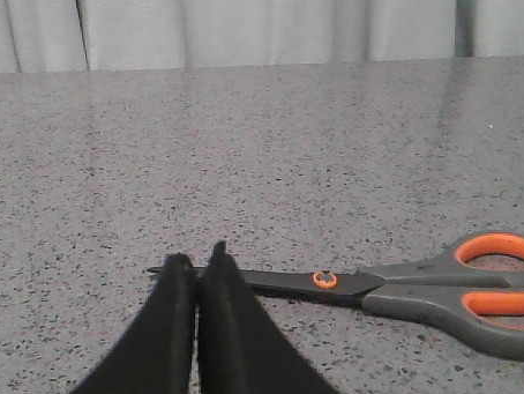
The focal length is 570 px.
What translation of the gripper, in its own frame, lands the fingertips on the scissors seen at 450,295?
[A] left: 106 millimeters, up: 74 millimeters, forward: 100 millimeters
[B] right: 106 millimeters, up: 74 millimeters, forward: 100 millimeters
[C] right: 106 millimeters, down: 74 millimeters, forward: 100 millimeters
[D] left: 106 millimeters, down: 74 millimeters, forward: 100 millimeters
C

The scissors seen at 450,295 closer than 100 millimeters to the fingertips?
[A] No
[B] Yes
A

